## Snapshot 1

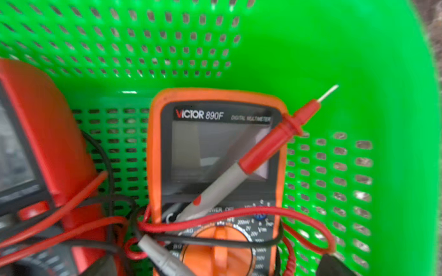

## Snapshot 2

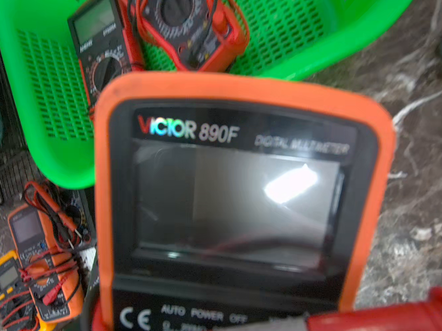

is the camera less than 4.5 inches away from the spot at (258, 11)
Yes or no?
No.
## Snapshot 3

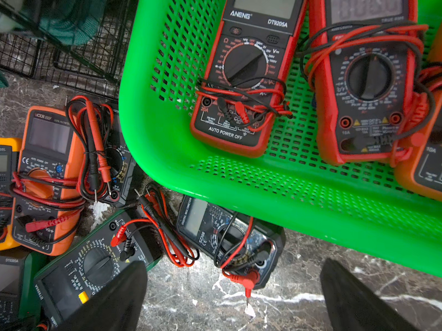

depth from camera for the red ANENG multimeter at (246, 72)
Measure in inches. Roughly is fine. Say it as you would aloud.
Eight inches.
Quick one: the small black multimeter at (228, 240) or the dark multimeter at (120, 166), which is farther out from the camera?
The dark multimeter.
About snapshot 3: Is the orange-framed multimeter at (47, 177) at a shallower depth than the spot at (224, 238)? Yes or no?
No.
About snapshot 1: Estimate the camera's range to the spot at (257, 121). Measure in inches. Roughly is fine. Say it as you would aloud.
Five inches.
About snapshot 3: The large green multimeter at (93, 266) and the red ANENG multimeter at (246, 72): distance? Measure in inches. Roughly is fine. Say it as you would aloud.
Eleven inches.
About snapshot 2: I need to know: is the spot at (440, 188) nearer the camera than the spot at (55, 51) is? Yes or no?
Yes.
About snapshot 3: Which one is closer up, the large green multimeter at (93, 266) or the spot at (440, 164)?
The spot at (440, 164).
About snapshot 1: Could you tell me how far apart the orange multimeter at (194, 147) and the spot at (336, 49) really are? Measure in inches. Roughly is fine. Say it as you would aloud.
Three inches.
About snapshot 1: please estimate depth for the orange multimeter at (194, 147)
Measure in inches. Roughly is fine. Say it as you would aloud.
Five inches.
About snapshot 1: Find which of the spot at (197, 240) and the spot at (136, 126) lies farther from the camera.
The spot at (136, 126).
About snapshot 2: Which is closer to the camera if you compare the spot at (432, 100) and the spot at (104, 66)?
The spot at (432, 100).
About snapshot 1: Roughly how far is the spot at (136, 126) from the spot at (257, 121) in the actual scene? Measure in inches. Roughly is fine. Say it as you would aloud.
Three inches.
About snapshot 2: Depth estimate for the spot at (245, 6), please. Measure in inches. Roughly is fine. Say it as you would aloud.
Ten inches.
